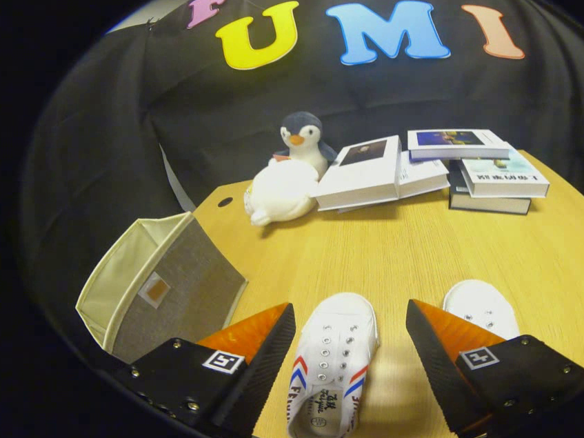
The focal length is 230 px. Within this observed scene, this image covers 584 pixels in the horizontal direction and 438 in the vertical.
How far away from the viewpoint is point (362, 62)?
0.507 m

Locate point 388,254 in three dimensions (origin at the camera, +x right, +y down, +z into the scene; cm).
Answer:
(14.6, 6.5, 32.1)

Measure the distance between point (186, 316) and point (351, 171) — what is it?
0.421 m

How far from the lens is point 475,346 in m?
0.058

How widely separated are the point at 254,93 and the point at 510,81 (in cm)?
88.9

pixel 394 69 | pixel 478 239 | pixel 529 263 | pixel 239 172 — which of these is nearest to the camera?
pixel 529 263

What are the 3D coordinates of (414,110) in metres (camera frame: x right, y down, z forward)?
(0.355, -0.394, 0.552)

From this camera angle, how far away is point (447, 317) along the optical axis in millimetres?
91

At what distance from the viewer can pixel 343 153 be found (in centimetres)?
58.1

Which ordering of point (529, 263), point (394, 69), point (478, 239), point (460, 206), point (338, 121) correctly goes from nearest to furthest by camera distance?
point (529, 263) < point (478, 239) < point (460, 206) < point (394, 69) < point (338, 121)

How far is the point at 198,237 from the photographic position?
1.012ft

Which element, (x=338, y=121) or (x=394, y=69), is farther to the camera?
(x=338, y=121)

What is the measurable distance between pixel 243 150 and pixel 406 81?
0.649m

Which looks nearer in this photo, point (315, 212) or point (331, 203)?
point (331, 203)

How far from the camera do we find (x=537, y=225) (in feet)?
0.721

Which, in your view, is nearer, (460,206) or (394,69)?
(460,206)

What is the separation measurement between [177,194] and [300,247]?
936 mm

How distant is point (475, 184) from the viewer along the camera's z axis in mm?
289

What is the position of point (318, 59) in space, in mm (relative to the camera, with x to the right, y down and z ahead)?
(39, -574, 543)

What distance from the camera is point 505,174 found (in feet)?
0.878

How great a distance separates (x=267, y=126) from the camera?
2.475 feet

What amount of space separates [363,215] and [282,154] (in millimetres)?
301

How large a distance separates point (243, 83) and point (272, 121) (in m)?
0.210
